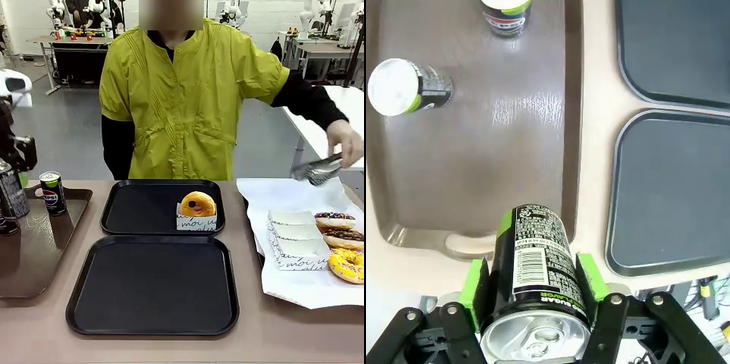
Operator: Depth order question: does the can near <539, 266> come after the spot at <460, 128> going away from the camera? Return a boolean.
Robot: false
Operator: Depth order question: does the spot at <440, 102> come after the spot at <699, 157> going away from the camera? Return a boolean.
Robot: false
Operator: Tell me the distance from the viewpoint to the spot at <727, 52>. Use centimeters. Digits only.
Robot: 32.6
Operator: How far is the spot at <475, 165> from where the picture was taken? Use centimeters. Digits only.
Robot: 35.2
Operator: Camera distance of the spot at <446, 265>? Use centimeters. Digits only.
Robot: 40.1
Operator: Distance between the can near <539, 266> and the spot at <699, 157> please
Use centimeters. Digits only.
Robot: 36.3
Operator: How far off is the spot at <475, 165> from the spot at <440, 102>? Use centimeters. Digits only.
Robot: 9.8
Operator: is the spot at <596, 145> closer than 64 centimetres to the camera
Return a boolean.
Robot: true
